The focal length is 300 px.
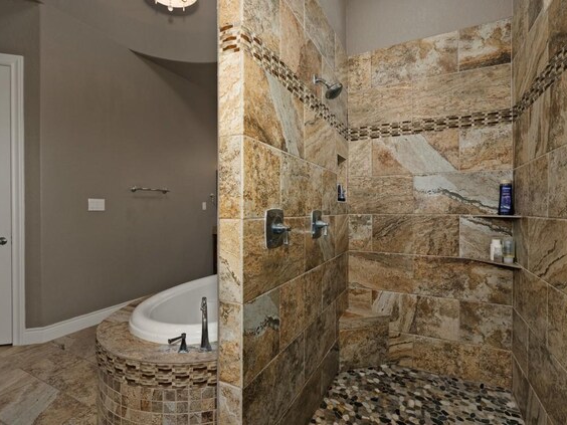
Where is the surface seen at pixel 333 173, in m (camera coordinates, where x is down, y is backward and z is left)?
(-0.26, -1.99, -0.33)

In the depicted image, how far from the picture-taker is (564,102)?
4.09 feet

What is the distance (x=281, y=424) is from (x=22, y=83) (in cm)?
300

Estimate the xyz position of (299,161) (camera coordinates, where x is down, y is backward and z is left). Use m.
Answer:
(-0.26, -1.49, -0.08)

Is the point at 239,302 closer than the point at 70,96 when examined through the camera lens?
Yes

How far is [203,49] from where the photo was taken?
10.6ft

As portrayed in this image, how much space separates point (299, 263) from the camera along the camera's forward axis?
1.49 m

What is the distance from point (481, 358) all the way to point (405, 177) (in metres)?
1.30

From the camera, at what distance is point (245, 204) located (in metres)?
1.05

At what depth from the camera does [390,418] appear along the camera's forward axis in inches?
65.1

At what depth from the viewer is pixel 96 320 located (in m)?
2.69

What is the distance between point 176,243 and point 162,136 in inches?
50.2

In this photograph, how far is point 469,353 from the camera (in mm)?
2046

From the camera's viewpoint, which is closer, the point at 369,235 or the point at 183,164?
the point at 369,235

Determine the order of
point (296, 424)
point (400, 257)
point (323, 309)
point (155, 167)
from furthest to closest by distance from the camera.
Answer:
point (155, 167) → point (400, 257) → point (323, 309) → point (296, 424)

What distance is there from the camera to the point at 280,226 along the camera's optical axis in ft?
4.10

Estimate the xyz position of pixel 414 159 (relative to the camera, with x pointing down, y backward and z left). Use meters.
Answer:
(-0.39, -2.18, -0.94)

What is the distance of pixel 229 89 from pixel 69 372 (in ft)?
6.88

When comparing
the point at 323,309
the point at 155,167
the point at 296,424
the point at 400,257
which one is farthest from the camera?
the point at 155,167

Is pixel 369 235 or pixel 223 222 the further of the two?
pixel 369 235

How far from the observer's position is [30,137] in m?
2.30

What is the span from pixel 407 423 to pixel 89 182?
300 cm

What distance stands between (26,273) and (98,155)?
116cm
